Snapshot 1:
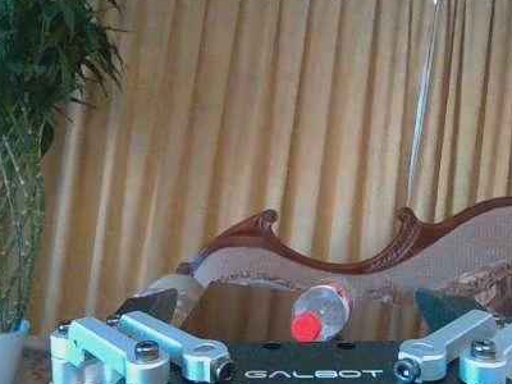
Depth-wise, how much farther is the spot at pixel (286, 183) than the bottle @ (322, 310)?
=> From the camera, the spot at pixel (286, 183) is more distant than the bottle @ (322, 310) by 1.98 m.
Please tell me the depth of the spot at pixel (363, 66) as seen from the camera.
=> The depth of the spot at pixel (363, 66) is 2.58 m.
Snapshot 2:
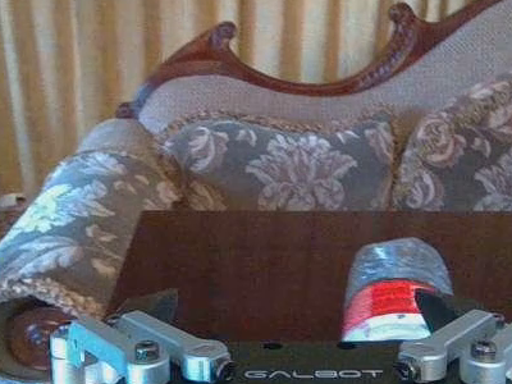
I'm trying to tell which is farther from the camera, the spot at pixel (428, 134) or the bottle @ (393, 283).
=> Depth comparison of the spot at pixel (428, 134) and the bottle @ (393, 283): the farther is the spot at pixel (428, 134).
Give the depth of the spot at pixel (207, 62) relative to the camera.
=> The distance from the camera to the spot at pixel (207, 62) is 1.57 m.
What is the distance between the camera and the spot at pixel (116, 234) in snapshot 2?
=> From the lens, the spot at pixel (116, 234) in snapshot 2 is about 0.93 m away.
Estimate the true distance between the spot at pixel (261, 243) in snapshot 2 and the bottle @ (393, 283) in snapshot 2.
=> The straight-line distance between the spot at pixel (261, 243) in snapshot 2 and the bottle @ (393, 283) in snapshot 2 is 0.17 m.
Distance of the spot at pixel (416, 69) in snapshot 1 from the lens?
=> The spot at pixel (416, 69) in snapshot 1 lies at roughly 2.57 m from the camera.
